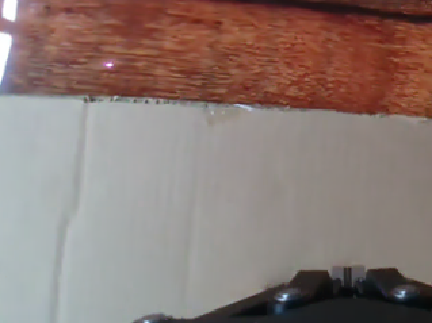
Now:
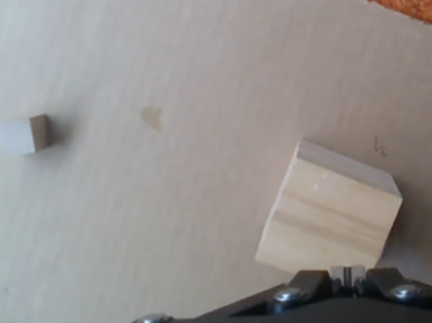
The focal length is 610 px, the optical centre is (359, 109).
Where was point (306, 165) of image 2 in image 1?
out of view
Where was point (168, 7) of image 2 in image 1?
[347, 171]
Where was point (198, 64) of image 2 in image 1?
[382, 212]
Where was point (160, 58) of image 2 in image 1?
[350, 216]
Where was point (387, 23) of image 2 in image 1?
out of view
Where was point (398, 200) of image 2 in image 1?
out of view
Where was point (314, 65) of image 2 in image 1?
out of view
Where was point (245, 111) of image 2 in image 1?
out of view
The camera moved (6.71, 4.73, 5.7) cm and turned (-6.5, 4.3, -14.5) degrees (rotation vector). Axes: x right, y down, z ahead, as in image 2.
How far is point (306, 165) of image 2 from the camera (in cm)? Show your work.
In image 1: out of view, so can't triangulate
Depth by eye ~ 30.6 cm
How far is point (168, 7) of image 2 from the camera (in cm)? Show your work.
In image 1: (347, 171)
Lens distortion: small
With the camera's turn undone = (347, 171) rotated by (6.5, -4.3, 14.5) degrees = (295, 92)
Parallax in x = 295 - 168 = 127 px
Pixels from centre = 295 - 359 = -64 px
Depth = (focal length * move right - pixels from centre * move ahead) / parallax = (610 * 6.71 - (-64) * 5.7) / 127 = (4093.1 - (-364.8)) / 127 = 4457.9 / 127 = 35.1 cm
